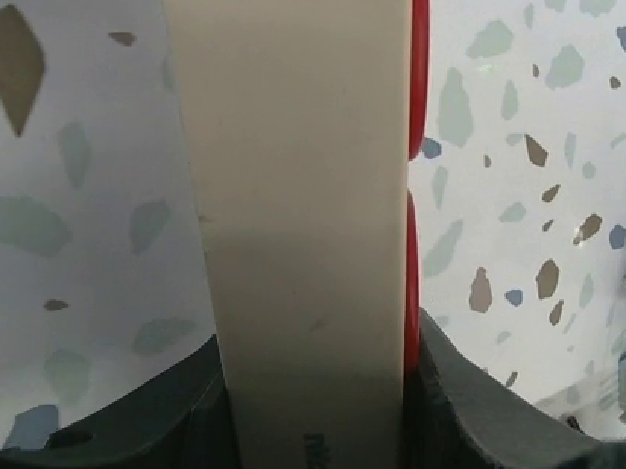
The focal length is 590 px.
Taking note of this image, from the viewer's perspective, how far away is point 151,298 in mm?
163

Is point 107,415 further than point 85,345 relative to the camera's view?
No

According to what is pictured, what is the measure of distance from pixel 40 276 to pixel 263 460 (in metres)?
0.080

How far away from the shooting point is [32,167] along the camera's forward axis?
0.140m

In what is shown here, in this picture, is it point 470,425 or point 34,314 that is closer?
point 470,425

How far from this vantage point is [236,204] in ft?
0.248

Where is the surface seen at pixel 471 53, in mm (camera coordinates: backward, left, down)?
(-192, -53, -60)

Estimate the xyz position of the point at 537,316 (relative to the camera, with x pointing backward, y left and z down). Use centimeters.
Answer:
(-25.3, -9.8, 3.6)

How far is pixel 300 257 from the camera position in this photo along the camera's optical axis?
80mm

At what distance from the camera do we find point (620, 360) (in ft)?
0.992

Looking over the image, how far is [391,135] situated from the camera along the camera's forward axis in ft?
0.233

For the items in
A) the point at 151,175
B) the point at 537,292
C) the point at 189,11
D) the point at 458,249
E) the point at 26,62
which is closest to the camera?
the point at 189,11

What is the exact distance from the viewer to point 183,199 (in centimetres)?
15.9

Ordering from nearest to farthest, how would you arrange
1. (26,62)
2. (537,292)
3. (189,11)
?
(189,11) → (26,62) → (537,292)

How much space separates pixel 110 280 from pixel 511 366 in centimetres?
17.6

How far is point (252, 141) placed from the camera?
0.072 m

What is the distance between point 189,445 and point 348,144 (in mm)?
42

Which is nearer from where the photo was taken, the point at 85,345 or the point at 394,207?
the point at 394,207

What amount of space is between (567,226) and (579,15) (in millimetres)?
87

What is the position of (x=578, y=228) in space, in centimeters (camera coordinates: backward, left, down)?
(-24.9, -11.6, -0.3)

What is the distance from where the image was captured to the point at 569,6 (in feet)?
0.680

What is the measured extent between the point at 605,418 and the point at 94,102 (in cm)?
30.1
